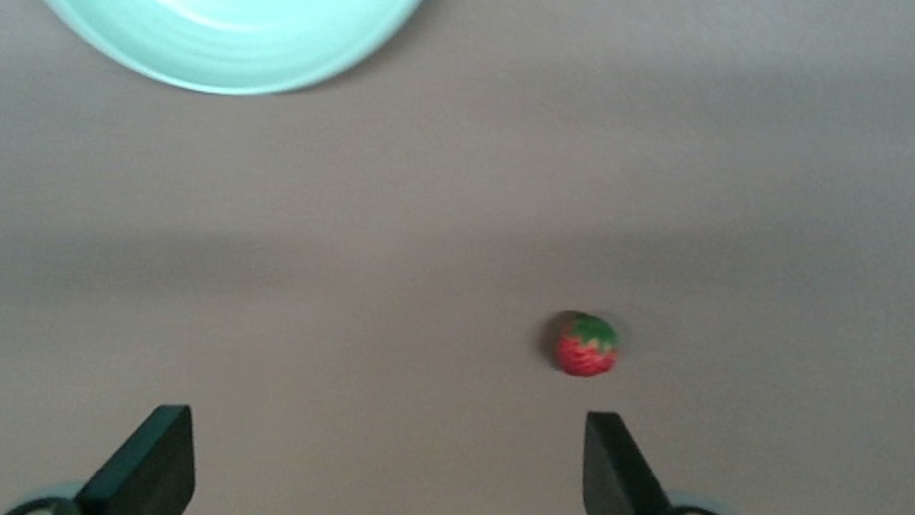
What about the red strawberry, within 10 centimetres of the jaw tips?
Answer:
No.
